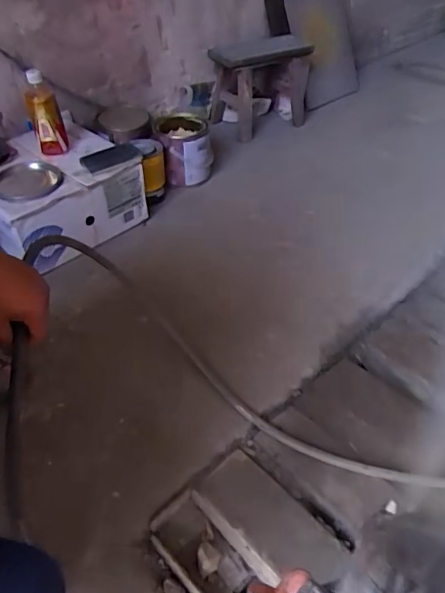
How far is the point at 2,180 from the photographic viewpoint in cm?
104.2

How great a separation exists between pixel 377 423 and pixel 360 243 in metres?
0.52

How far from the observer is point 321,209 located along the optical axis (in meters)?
1.28

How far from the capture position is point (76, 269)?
1099mm

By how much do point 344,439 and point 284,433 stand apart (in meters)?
0.10

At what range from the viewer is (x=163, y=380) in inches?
34.85

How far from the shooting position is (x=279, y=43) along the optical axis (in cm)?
148.6

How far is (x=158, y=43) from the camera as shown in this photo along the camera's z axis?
4.382 ft

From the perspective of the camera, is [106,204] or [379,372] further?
[106,204]

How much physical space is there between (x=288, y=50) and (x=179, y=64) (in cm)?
34.9

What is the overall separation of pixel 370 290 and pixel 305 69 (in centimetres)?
91.3

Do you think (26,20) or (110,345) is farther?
(26,20)

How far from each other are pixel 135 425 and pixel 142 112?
89.9 centimetres

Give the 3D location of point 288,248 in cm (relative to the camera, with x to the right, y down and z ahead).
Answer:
(16.2, -11.8, 115.4)

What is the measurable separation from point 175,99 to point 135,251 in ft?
2.21

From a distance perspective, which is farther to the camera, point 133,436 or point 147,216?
point 147,216

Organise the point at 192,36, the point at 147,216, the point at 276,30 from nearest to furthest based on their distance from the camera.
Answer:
1. the point at 147,216
2. the point at 192,36
3. the point at 276,30

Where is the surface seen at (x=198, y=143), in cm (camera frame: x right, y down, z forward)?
(-6.5, -41.1, 125.3)

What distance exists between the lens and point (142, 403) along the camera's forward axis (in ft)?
2.77

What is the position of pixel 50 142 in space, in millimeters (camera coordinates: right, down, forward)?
(-412, -370, 1119)

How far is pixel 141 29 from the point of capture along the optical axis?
127.6 cm

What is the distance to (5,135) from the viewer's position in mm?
1215

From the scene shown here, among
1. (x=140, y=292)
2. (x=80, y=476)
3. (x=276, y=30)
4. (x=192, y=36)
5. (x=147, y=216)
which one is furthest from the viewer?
(x=276, y=30)
